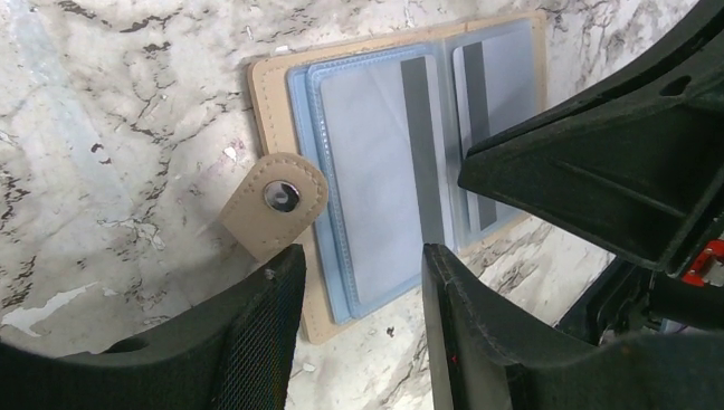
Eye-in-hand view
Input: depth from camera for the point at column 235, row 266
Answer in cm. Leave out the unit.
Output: 16.0
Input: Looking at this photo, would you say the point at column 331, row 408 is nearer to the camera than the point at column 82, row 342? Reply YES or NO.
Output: NO
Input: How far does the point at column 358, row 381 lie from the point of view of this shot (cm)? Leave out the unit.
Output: 20.6
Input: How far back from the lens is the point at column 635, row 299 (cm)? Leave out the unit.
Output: 37.2
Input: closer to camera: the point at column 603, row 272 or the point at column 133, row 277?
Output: point at column 133, row 277
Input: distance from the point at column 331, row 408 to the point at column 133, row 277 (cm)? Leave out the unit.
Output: 10.0
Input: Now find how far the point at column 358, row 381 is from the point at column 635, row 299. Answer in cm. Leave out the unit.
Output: 27.4
